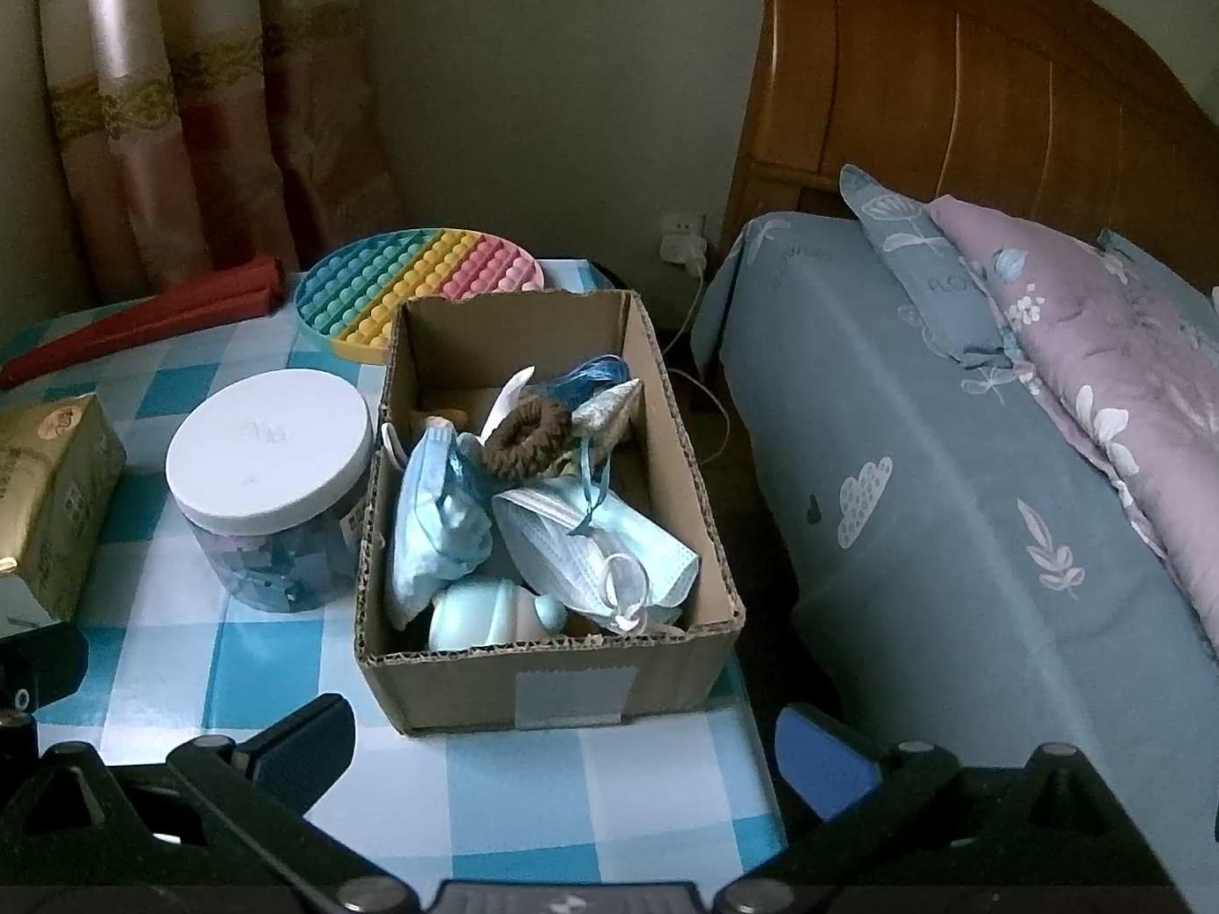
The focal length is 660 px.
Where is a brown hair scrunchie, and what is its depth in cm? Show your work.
Pixel: (529, 439)
Endpoints: (496, 475), (563, 404)
Apparent size = √((563 − 496)² + (475 − 404)²) = 98 px
Physical size ≈ 4.2 cm
Depth = focal length × physical size ÷ apparent size = 660 × 4.2 ÷ 98 = 28.3 cm
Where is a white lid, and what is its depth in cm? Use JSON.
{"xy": [279, 442], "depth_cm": 25.7}
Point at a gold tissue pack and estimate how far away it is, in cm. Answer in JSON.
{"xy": [25, 510], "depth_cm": 23.4}
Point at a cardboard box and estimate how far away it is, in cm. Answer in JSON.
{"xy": [450, 352], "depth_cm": 36.1}
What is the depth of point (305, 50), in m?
0.568
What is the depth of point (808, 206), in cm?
93.1
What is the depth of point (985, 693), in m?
0.481
